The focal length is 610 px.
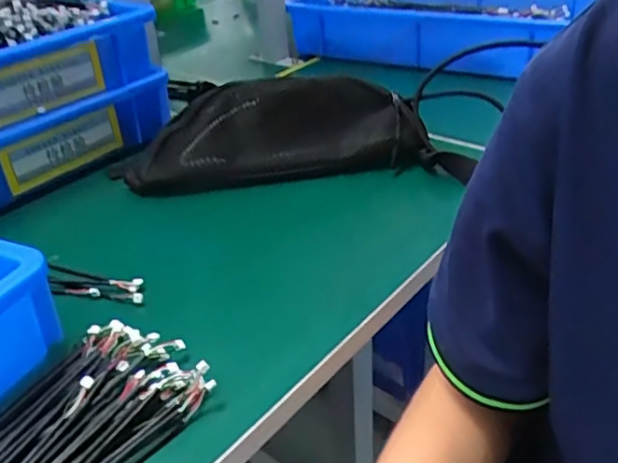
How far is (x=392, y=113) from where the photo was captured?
1.937 ft

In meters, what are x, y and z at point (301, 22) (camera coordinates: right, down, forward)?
(-0.011, -0.326, 0.948)

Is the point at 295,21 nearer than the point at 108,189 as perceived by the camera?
No

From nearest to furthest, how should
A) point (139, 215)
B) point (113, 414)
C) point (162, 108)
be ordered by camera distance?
point (113, 414) → point (139, 215) → point (162, 108)

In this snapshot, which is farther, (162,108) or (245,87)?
(162,108)

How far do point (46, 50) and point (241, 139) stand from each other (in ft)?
0.671

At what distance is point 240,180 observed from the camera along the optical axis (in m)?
0.589

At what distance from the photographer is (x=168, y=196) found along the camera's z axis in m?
0.601

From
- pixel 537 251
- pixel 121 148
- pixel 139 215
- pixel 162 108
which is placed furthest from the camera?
pixel 162 108

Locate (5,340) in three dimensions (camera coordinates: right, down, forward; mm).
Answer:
(-182, 65, 363)

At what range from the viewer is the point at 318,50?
40.40 inches

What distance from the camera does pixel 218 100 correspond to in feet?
1.989

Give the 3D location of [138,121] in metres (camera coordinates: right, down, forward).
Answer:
(-0.199, -0.128, 0.709)

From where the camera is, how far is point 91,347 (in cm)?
40.4

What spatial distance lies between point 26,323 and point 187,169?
0.848 ft

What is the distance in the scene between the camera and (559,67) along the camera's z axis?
251mm

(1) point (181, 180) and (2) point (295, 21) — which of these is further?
(2) point (295, 21)

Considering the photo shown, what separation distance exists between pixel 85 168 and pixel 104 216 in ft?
0.246

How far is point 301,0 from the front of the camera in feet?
2.582

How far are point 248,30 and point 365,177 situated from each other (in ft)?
2.224

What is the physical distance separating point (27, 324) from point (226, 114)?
33.8 cm

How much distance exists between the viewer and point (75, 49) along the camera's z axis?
0.551 m

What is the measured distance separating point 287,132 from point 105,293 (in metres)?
0.227
